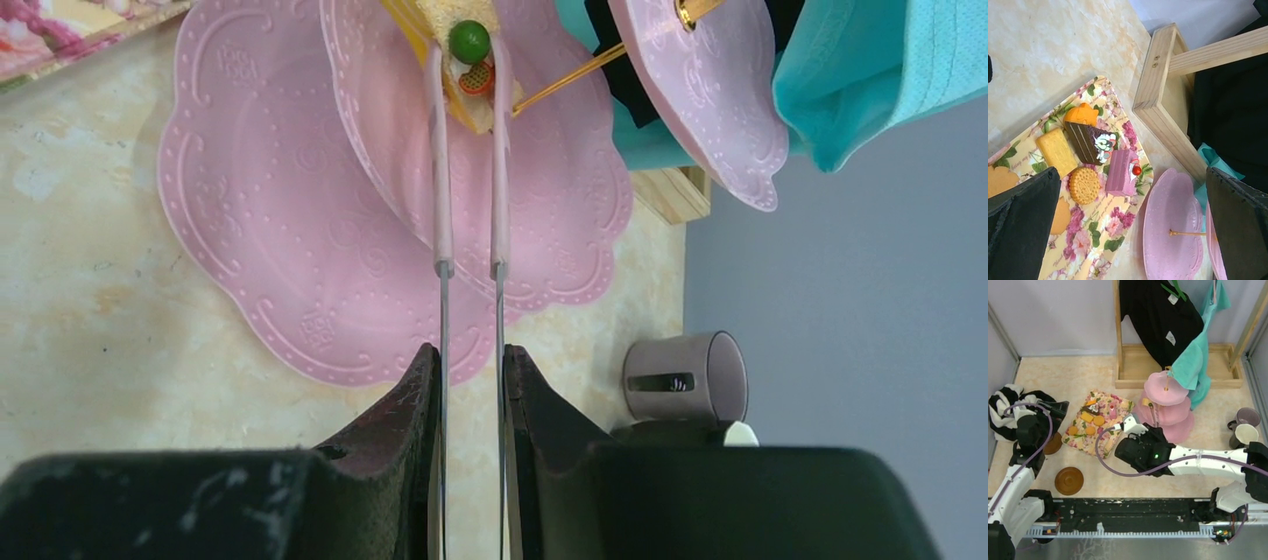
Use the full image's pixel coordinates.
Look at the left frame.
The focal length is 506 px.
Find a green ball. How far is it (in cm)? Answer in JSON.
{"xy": [466, 47], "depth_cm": 17.6}
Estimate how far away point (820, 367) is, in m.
0.539
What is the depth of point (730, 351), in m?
0.469
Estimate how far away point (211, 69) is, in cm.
25.3
